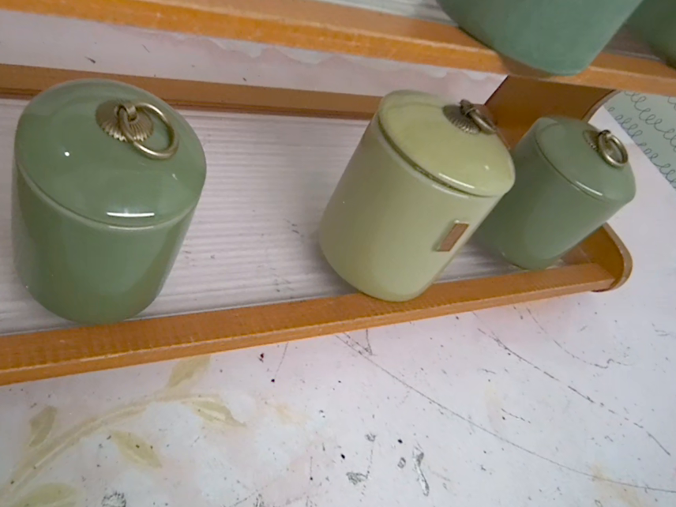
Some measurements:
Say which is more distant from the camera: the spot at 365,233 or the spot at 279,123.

spot at 279,123

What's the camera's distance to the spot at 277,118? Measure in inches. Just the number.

15.8

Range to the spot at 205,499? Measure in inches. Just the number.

9.1

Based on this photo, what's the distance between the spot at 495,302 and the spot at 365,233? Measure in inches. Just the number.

4.9

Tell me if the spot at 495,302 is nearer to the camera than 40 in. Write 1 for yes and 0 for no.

1

